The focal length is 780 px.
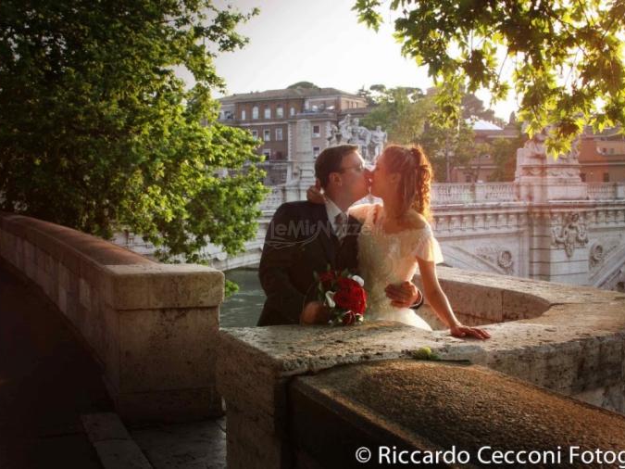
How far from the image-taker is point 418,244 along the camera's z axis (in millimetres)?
3683

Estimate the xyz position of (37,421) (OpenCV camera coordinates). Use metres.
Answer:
(-1.39, 0.94, 3.96)

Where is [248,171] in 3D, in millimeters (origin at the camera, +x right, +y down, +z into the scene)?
(-1225, -1199, 15025)

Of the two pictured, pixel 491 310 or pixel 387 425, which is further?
pixel 491 310

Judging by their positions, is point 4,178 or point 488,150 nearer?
point 4,178

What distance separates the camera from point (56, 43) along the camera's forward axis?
42.2ft

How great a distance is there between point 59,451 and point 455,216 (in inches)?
1012

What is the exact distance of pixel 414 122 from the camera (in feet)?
200

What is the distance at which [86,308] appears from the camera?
5.44 m

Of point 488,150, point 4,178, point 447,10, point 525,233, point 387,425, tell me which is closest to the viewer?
point 387,425

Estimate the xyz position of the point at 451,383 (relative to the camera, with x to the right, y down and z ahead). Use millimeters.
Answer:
(377, 404, 2120)

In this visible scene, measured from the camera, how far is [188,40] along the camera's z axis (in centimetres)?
1427

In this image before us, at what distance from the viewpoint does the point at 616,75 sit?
6.88 meters

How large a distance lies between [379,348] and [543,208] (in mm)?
29871

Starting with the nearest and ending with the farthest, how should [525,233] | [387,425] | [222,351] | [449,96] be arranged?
1. [387,425]
2. [222,351]
3. [449,96]
4. [525,233]

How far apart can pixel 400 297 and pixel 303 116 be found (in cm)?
7429

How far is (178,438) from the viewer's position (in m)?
3.86

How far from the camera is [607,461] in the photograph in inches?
62.9

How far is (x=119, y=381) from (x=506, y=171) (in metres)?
60.9

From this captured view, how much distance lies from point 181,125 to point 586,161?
57301 millimetres

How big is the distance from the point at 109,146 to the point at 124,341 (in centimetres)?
800

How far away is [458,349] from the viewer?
8.38 feet
